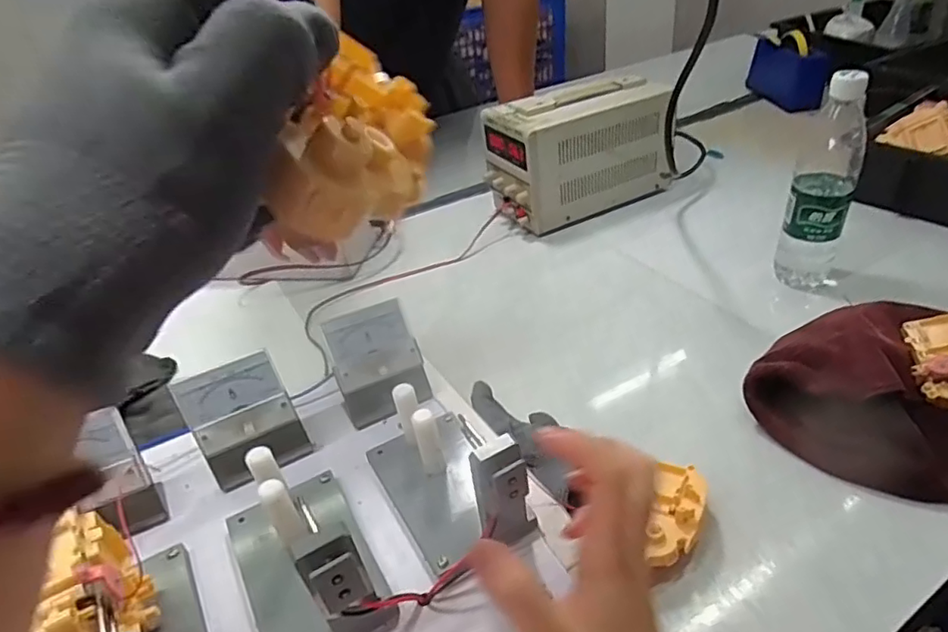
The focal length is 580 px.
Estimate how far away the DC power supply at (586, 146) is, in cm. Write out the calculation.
Endpoints: (485, 158), (666, 158)
Physical size: about 26.6 cm
Size in pixels = 666 - 485 = 181 px
Depth = focal length * physical size / size in pixels = 580 * 26.6 / 181 = 85.2 cm
